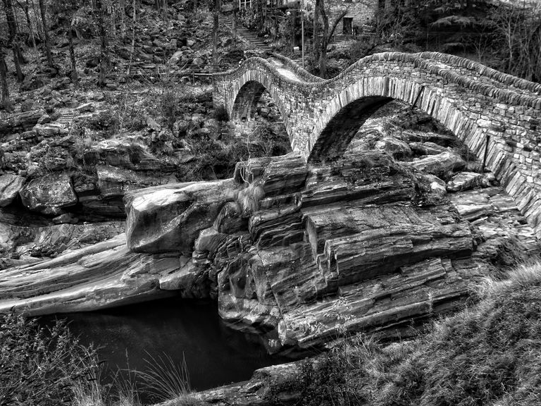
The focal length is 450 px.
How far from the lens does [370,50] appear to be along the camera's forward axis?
30.4 metres

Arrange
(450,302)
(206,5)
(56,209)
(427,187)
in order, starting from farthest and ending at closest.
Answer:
1. (206,5)
2. (56,209)
3. (427,187)
4. (450,302)

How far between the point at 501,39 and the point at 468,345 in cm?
2712

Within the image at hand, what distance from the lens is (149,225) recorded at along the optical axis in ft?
47.2

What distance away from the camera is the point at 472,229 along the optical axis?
1280 cm

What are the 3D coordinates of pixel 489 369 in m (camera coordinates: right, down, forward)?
(2.60, 1.97, 5.17)

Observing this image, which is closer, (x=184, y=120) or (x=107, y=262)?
(x=107, y=262)

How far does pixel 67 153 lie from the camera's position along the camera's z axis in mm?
19169

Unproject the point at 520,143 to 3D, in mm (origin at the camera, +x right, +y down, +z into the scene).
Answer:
(5095, -1215, 8994)

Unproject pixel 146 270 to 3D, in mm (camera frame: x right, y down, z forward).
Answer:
(-3849, 2112, 14379)

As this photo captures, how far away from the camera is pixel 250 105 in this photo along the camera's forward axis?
25.0 metres

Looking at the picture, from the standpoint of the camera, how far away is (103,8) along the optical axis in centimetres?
3186

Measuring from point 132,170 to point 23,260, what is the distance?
5.57m

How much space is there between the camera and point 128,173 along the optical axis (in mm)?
19035

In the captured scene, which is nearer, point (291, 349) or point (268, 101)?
point (291, 349)

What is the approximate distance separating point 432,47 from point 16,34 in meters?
25.8

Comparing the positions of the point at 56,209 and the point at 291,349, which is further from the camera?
the point at 56,209

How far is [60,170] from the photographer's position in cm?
1870

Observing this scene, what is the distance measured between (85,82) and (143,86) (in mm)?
3214

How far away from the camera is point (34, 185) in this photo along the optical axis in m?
18.1

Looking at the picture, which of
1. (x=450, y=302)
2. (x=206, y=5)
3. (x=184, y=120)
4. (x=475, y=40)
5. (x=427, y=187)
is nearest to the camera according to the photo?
(x=450, y=302)

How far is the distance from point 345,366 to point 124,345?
24.0ft

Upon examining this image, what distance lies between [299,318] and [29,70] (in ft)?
84.7
